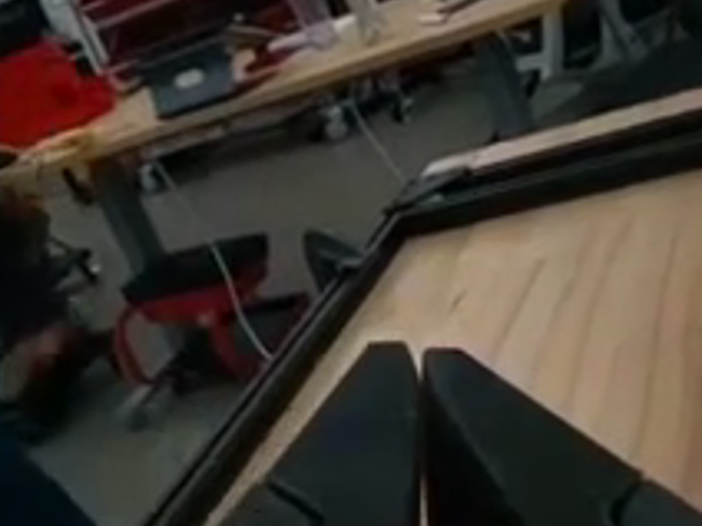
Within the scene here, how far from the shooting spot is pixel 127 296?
315.9 cm

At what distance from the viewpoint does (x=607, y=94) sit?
2.913 meters

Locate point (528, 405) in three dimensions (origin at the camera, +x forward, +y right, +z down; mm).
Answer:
(92, 15, 12)

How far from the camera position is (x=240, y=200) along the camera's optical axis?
4.258 m

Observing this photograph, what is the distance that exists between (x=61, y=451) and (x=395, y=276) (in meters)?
2.512

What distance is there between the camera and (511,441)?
0.084 meters

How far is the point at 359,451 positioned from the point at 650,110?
85.2 centimetres

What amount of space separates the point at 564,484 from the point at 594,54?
3.495 m

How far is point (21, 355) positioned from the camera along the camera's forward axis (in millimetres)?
3273

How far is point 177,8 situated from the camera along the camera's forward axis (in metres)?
4.602

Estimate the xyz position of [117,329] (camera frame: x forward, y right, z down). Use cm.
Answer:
(323.3, -70.6, 19.8)

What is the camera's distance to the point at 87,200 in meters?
3.913

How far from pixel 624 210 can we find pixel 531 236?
0.218 feet

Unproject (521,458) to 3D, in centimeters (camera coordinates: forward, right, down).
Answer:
(8.1, 1.3, 1.4)

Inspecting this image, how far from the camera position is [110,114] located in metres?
2.946

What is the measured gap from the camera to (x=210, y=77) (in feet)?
8.327
